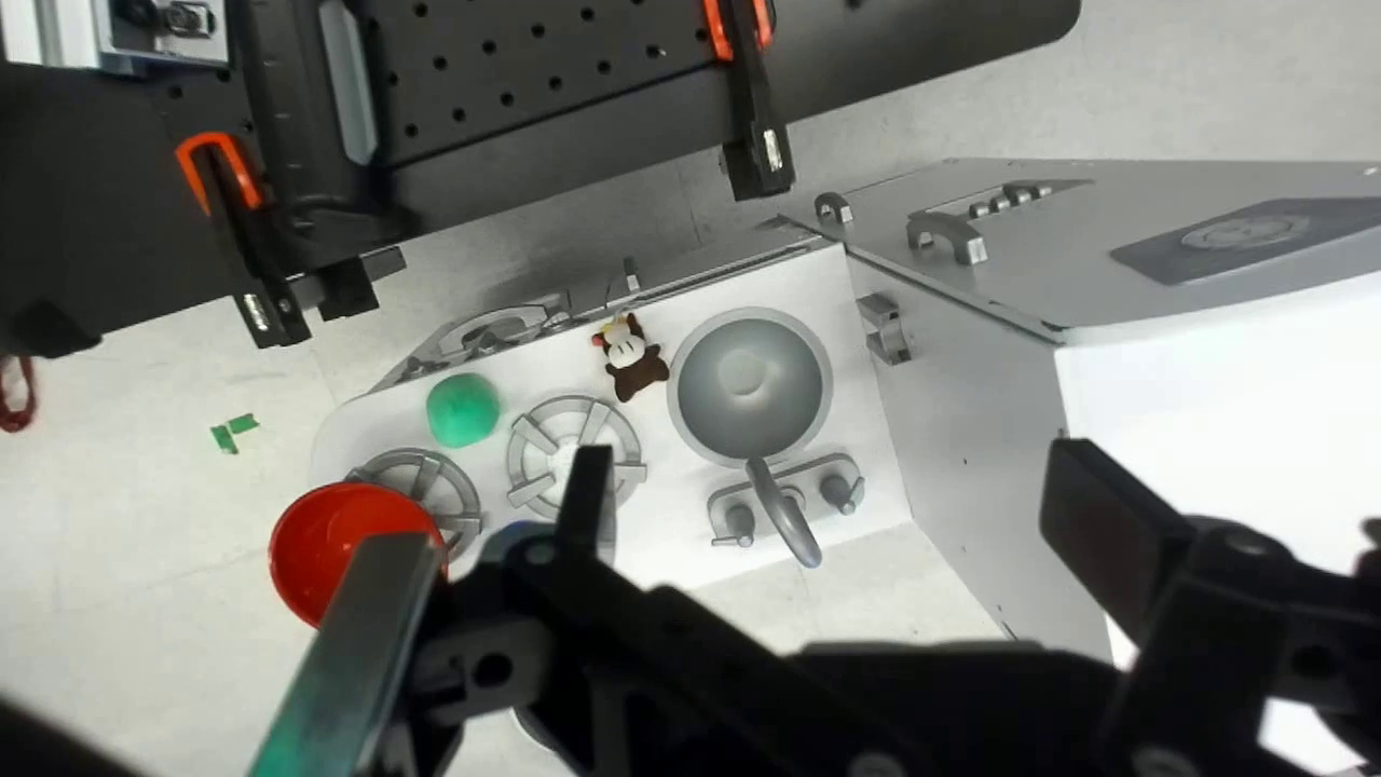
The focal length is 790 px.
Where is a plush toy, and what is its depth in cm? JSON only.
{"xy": [634, 365], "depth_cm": 74.8}
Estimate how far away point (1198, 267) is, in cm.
41.7
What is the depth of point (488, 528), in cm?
80.1
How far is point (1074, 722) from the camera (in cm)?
8.5
